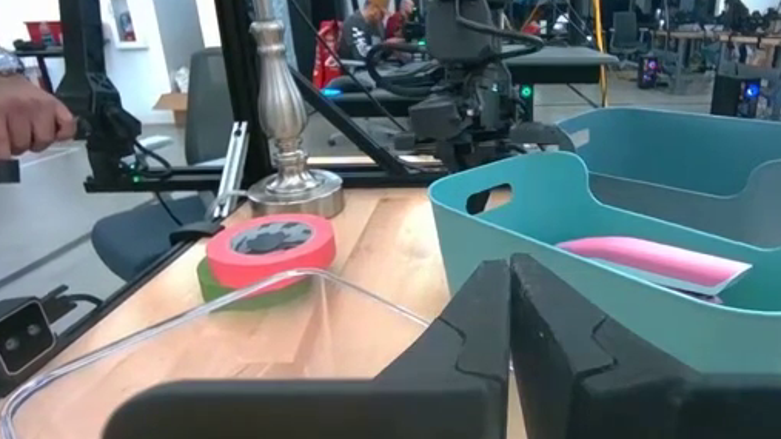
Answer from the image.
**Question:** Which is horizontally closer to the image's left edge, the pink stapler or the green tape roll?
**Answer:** the green tape roll

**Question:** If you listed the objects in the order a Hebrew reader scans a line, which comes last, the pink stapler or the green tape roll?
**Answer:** the green tape roll

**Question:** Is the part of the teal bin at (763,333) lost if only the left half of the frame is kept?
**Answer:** yes

